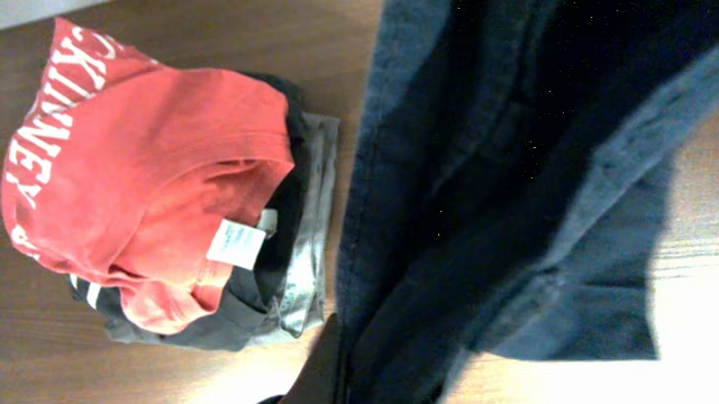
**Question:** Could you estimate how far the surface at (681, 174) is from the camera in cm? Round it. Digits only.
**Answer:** 36

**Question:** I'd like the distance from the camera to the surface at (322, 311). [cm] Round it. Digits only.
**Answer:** 40

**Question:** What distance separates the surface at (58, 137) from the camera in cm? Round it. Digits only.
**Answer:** 30

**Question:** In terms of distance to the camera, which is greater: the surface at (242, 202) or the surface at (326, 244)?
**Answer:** surface at (326, 244)

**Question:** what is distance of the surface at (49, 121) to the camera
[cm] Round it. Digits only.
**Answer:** 29

